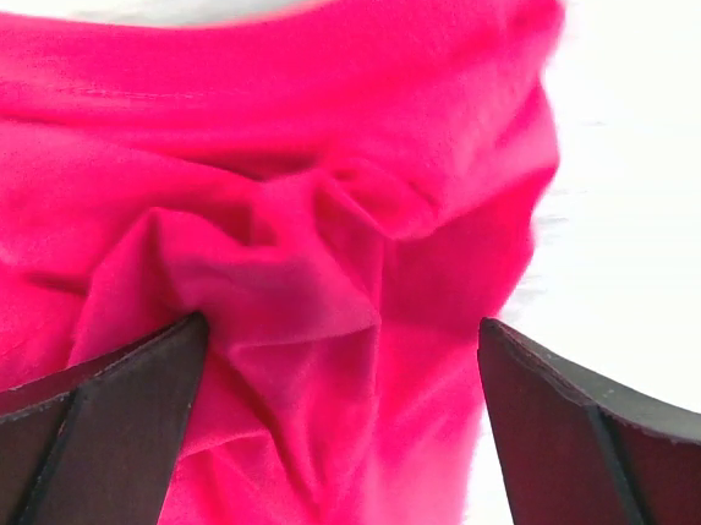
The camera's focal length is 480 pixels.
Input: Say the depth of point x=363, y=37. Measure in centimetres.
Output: Roughly 13.5 cm from the viewpoint.
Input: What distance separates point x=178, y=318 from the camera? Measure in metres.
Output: Close to 0.139 m.
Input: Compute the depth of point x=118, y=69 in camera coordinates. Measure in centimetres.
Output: The camera is 12.3 cm from point x=118, y=69.
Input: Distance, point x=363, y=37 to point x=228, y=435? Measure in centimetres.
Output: roughly 12.3 cm
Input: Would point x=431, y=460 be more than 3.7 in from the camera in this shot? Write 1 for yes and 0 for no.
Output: 1
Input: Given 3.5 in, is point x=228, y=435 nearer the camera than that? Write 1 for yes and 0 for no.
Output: 0
